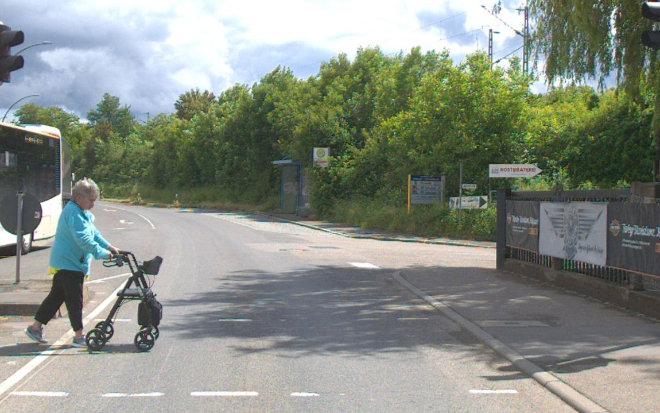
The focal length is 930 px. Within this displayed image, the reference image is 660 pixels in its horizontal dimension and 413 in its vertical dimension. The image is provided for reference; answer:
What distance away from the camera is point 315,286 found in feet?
47.3

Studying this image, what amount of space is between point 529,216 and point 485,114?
19916mm

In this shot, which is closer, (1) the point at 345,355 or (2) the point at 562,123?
(1) the point at 345,355

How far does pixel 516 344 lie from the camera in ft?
28.9

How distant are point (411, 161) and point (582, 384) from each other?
31.1m

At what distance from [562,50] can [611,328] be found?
12178 millimetres

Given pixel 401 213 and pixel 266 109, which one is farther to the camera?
pixel 266 109

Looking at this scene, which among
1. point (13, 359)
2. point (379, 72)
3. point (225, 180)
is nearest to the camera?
point (13, 359)

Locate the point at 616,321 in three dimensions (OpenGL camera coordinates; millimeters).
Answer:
(3110, -1194, -10152)

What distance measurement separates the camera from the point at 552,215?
14660 mm

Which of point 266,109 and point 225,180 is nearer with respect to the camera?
point 266,109

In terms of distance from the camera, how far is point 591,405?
6.47 meters

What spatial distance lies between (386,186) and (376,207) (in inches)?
141

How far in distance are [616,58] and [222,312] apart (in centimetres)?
1338

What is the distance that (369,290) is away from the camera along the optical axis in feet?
45.0

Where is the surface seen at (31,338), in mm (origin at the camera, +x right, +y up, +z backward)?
(-2852, -1196, -8840)

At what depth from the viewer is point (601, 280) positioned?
489 inches

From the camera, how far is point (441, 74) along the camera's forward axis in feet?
117

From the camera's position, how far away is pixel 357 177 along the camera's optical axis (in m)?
43.4

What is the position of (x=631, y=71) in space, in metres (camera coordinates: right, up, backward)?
(6.93, 2.95, -21.38)

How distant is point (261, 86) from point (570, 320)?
54417mm

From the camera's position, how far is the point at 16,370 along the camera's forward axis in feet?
25.0

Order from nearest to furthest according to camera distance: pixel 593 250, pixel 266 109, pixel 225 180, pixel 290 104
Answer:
1. pixel 593 250
2. pixel 290 104
3. pixel 266 109
4. pixel 225 180
